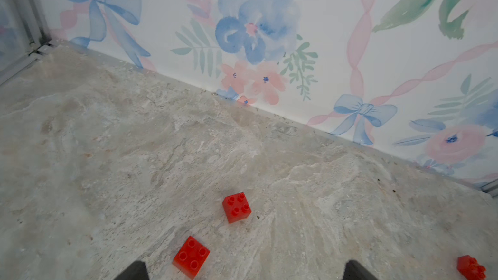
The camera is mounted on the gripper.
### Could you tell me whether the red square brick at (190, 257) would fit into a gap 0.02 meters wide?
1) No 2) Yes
1)

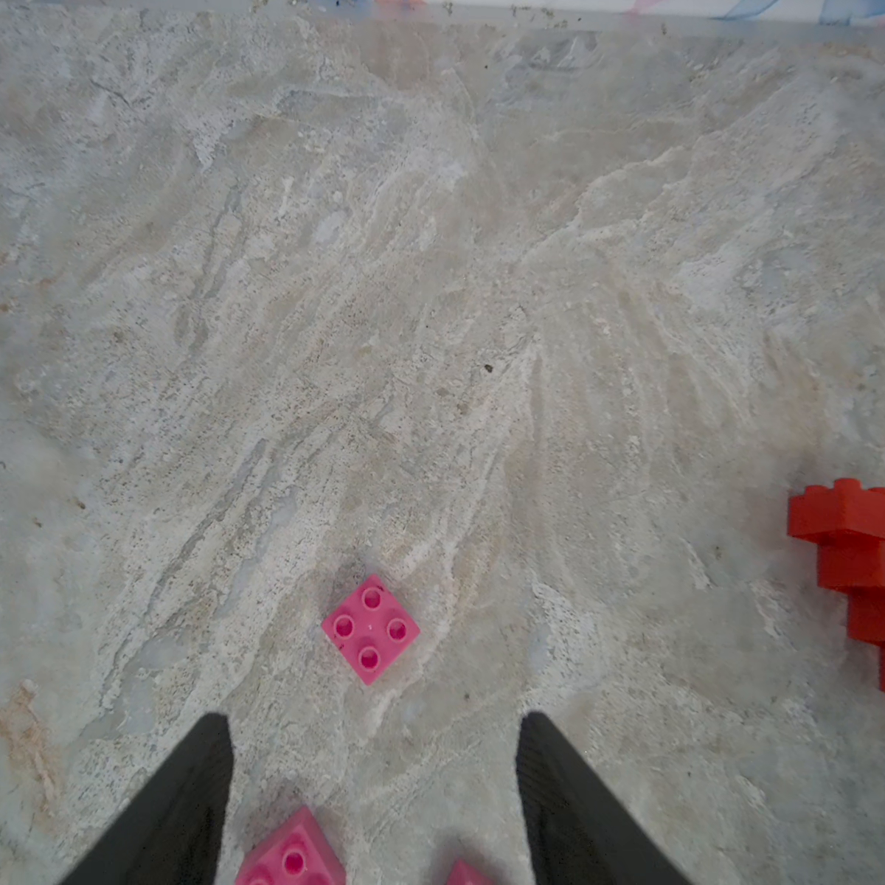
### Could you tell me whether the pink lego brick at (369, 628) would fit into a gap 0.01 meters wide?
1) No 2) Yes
1)

